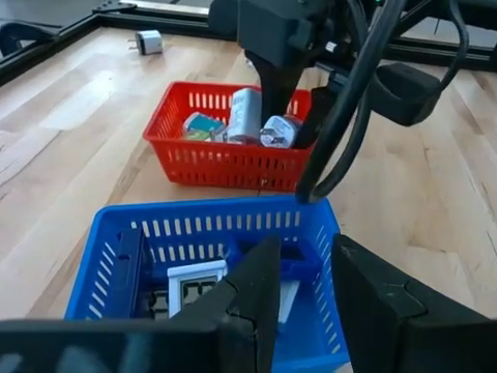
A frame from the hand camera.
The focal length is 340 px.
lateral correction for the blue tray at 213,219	left
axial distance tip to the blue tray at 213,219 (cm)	11.4
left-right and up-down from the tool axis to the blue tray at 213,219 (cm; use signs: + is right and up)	(-5.4, -4.3)
